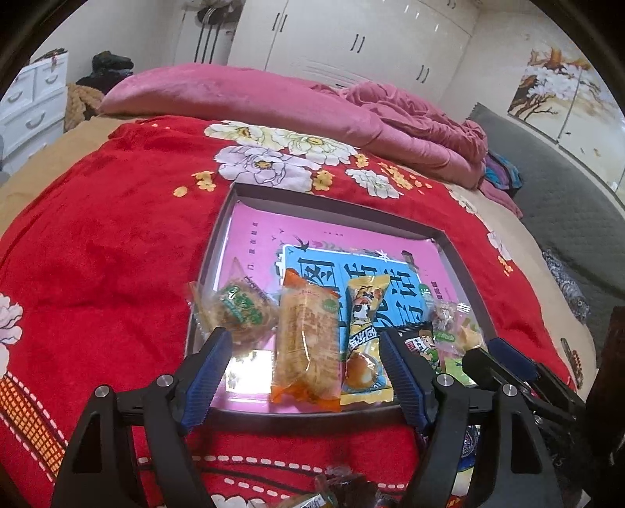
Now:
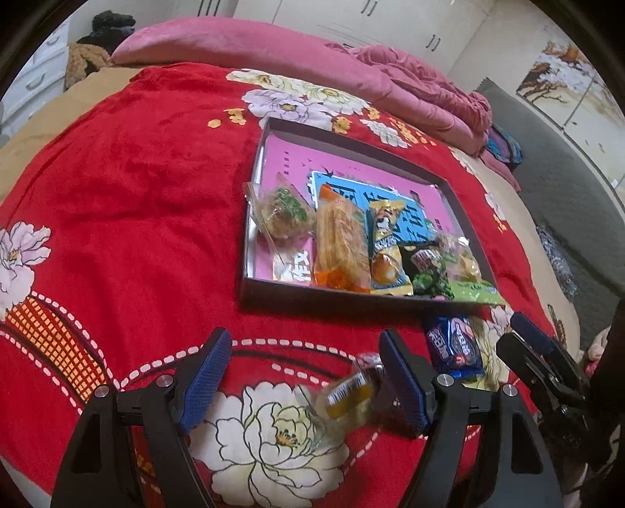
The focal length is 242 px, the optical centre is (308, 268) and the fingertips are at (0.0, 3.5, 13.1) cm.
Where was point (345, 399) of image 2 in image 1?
out of view
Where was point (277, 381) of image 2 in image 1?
[229, 495]
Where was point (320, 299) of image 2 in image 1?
[277, 418]
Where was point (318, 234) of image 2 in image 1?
[279, 335]
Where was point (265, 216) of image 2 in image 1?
[212, 321]
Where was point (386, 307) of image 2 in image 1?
[360, 417]
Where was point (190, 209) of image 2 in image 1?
[142, 302]
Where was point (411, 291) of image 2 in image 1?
[391, 396]
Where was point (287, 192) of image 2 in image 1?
[237, 289]
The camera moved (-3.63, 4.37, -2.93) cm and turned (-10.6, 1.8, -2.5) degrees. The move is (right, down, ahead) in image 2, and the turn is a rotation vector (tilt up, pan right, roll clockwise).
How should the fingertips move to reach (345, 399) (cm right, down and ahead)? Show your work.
Match in image 1: out of view, so can't triangulate
Depth by eye ≈ 12.9 cm
Right of the camera ≈ 2.2 cm
Down from the camera ≈ 7.9 cm
From the fingertips = (right, down, depth) - fingertips = (2.2, 7.9, 12.9) - (0.0, 3.5, 13.1) = (2.2, 4.4, -0.2) cm
Between the fingers? no
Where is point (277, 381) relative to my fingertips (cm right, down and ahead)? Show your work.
Match in image 1: (229, 495)
Lens distortion: too large to triangulate
Depth by eye ≈ 14.2 cm
Right of the camera ≈ -2.0 cm
Down from the camera ≈ 7.3 cm
From the fingertips = (right, down, depth) - fingertips = (-2.0, 7.3, 14.2) - (0.0, 3.5, 13.1) = (-2.0, 3.8, 1.1) cm
Between the fingers? no
